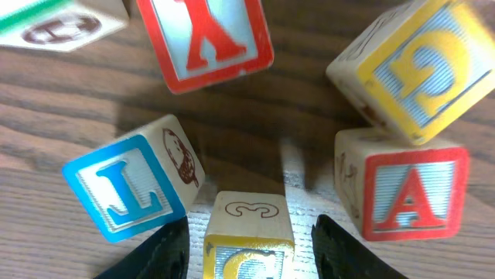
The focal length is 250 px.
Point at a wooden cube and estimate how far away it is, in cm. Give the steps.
Location: (401, 182)
Edge pixels: (402, 143), (402, 239)
Apparent span = 239 - 143 = 96 px
True span ≈ 3.0 cm
Distance = focal length * true span / apparent span = 250 * 3.0 / 96 = 7.8 cm
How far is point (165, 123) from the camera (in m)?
0.09
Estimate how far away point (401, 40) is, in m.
0.06
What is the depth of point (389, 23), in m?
0.07
